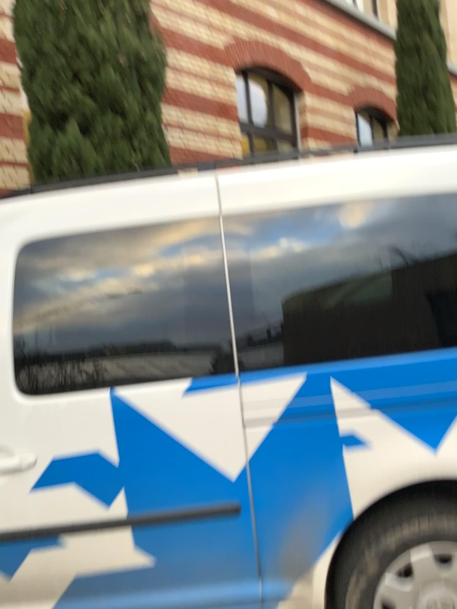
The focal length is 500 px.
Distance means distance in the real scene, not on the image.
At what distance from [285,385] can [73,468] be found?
71 cm

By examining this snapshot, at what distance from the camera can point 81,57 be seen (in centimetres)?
389

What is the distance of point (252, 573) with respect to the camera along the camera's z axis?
158cm

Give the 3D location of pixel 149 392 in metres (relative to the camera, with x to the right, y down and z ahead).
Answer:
(-0.24, 0.30, 1.58)

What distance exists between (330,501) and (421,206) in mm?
1008

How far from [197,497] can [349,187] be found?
3.76 ft

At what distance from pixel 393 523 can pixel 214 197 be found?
1251 millimetres

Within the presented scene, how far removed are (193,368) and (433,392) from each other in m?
0.75

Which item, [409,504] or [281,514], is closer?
[281,514]

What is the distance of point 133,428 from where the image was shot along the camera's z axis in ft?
5.16

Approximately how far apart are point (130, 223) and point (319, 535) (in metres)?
1.18

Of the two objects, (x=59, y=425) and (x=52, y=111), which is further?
(x=52, y=111)

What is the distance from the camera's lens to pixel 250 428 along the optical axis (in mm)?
1561

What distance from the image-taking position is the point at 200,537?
1.56 meters

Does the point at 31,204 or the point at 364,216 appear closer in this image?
the point at 364,216

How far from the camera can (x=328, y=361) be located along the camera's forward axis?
1.59 meters

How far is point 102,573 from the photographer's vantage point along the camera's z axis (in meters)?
1.58

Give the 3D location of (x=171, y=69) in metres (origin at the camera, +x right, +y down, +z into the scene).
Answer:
(-0.48, -1.97, 4.31)

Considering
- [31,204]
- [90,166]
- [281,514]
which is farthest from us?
[90,166]

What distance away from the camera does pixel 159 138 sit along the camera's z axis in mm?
4129

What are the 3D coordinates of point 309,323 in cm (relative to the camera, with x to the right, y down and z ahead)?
(26, 8, 158)

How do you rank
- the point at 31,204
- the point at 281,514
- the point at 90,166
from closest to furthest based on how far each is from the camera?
the point at 281,514
the point at 31,204
the point at 90,166

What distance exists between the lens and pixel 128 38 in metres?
3.95
